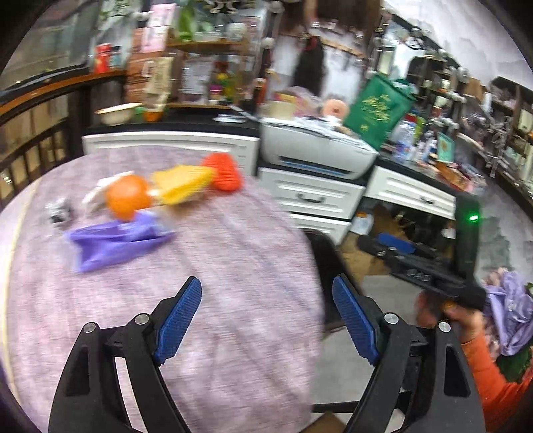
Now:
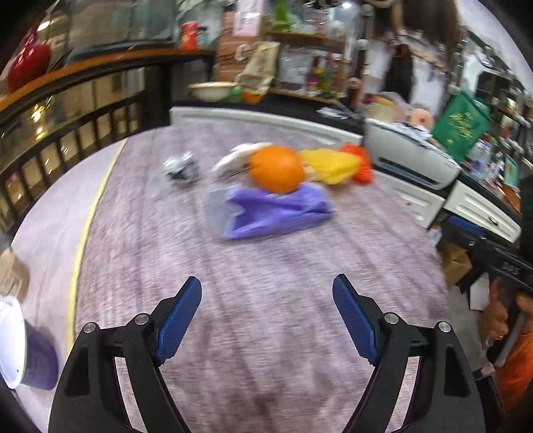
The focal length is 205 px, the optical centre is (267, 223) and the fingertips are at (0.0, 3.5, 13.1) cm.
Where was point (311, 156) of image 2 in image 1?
[162, 178]
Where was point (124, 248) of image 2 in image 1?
[26, 286]
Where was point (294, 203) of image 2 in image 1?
[118, 235]
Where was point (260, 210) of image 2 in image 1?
[96, 244]
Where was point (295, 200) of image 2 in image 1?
[124, 230]
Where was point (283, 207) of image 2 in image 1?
[110, 240]
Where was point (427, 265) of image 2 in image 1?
[290, 277]
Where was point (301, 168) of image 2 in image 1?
[145, 194]
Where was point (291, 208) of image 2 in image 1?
[116, 240]
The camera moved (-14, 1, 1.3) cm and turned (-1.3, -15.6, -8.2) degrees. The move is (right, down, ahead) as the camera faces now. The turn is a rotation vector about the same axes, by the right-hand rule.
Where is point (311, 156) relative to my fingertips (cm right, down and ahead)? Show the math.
Match in image 1: (162, 178)
Lens distortion: too large to triangulate
Estimated depth ≈ 29.7 cm
Right of the camera ≈ 6.8 cm
Down from the camera ≈ -10.4 cm
Offset = (right, down, depth) − fingertips = (6.8, -10.4, 29.7) − (0.0, 3.5, 13.1) = (6.8, -13.9, 16.6) cm
Between the fingers? no
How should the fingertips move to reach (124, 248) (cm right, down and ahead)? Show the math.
Match in image 1: (26, 286)
Lens distortion: too large to triangulate
Estimated depth ≈ 19.0 cm
Right of the camera ≈ -16.2 cm
Down from the camera ≈ 2.8 cm
Offset = (right, down, depth) − fingertips = (-16.2, 2.8, 19.0) − (0.0, 3.5, 13.1) = (-16.2, -0.7, 5.9) cm
Between the fingers? no
